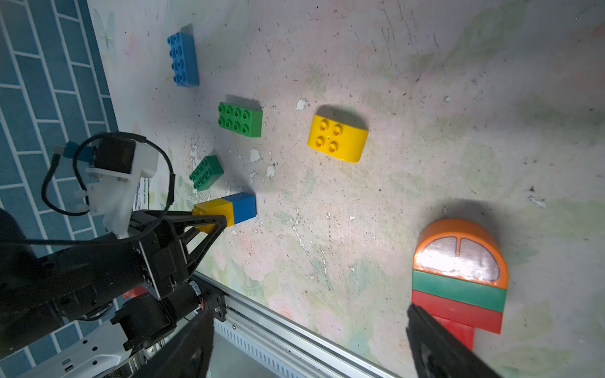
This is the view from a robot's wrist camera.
TCP lateral offset to the yellow brick @ (337,139): 31 millimetres to the right
TCP lateral offset to the dark green brick @ (209,171): 158 millimetres to the left
TCP lateral offset to the blue brick @ (181,45): 187 millimetres to the left
depth of the dark green brick @ (209,171): 343 millimetres
gripper approach offset of the yellow brick @ (337,139): 154 millimetres
Image-frame vertical shift to point the fingers at the blue brick @ (181,45): Up
viewer distance to the blue brick @ (181,45): 316 millimetres
